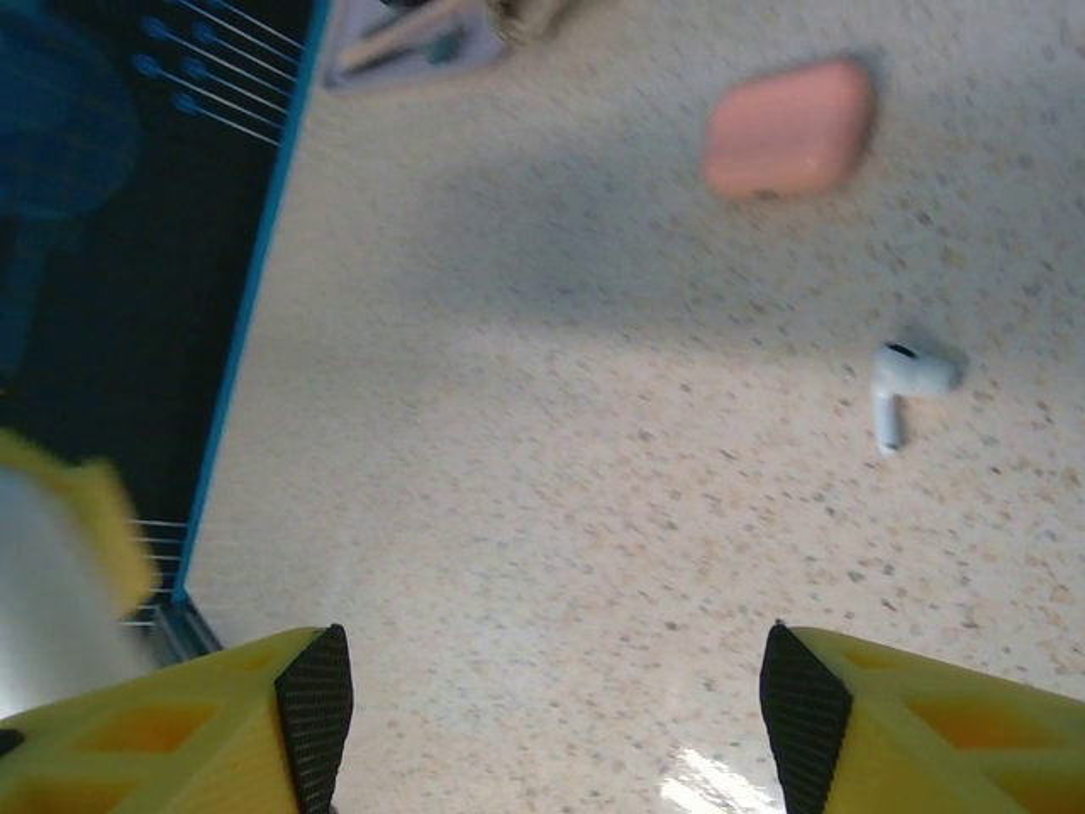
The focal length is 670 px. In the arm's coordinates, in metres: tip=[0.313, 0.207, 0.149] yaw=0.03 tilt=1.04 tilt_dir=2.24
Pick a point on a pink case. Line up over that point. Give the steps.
Pink case: pixel (789, 128)
Where the gripper would land: (910, 638)
Error right in the picture ≈ -0.005 m
Error up in the picture ≈ 0.165 m
Picture right, in the arm's axes = (cos(yaw), sin(yaw)) = (cos(0.03), sin(0.03)) = (1.000, 0.030)
Picture up, in the arm's axes = (-sin(yaw), cos(yaw)) = (-0.030, 1.000)
Move = error right * picture right + error up * picture up = -0.005 * (1.000, 0.030) + 0.165 * (-0.030, 1.000) = (-0.010, 0.165) m
Goal = tip + move = (0.313, 0.207) + (-0.010, 0.165) = (0.303, 0.372) m
Length of the move = sqrt((-0.010)^2 + 0.165^2) = 0.165 m
Already lined up (within 0.02 m)? 0.165 >= 0.02, so no
